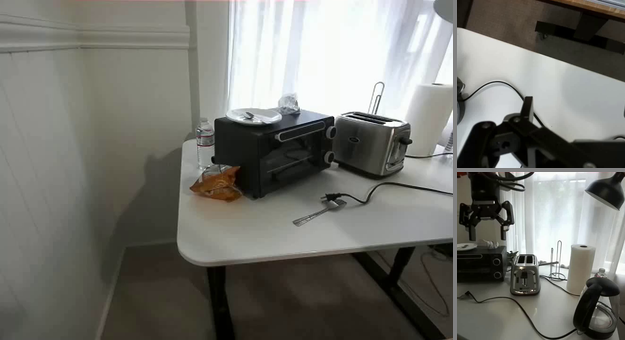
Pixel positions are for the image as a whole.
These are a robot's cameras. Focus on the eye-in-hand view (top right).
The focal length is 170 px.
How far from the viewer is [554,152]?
0.081 meters

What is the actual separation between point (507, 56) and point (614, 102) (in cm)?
36.3

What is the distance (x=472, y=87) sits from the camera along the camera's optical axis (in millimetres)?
566

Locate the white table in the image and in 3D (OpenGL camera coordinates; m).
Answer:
(546, 79), at (0.017, 0.014, -0.537)

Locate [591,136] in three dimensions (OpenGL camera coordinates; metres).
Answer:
(0.158, -0.164, -0.533)

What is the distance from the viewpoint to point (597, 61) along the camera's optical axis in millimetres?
1263

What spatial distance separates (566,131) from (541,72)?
20.4 centimetres

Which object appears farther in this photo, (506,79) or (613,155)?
(506,79)

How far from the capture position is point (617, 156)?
0.085 m

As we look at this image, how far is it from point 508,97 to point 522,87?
2.24 inches

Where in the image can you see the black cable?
(497, 81)

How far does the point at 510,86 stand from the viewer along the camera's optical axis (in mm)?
548

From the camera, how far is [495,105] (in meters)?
0.561

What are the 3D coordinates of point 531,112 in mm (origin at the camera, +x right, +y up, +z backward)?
(-8, -24, -147)

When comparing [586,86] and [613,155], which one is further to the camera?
[586,86]

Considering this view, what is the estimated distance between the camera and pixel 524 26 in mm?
1311

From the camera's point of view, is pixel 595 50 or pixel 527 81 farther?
pixel 595 50

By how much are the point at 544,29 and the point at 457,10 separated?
61.2cm

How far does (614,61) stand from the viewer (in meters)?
1.249
